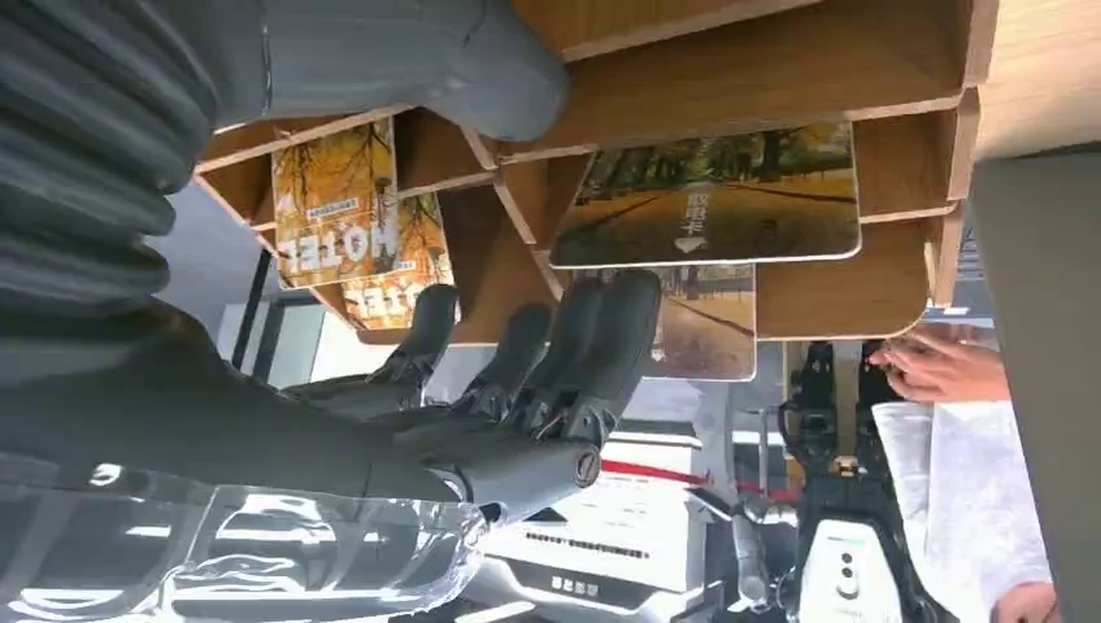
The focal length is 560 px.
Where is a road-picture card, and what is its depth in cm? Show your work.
Pixel: (743, 197)
Edge pixels: (573, 205), (856, 189)
Size in the image = √((856 − 573)² + (205 − 189)²) = 283 px
Actual size ≈ 5.2 cm
Depth = focal length × actual size ÷ size in the image = 560 × 5.2 ÷ 283 = 10.3 cm
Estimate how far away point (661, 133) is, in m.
0.122
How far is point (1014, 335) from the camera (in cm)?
22.7
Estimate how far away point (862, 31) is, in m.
0.112
